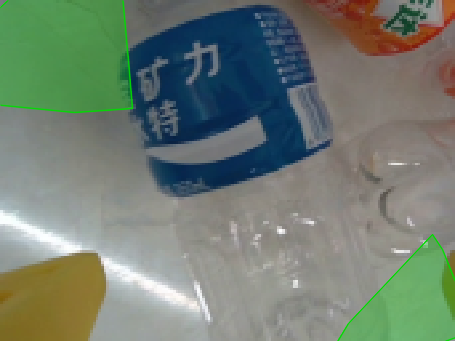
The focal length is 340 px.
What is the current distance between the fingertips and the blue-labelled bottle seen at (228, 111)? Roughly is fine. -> 2 inches
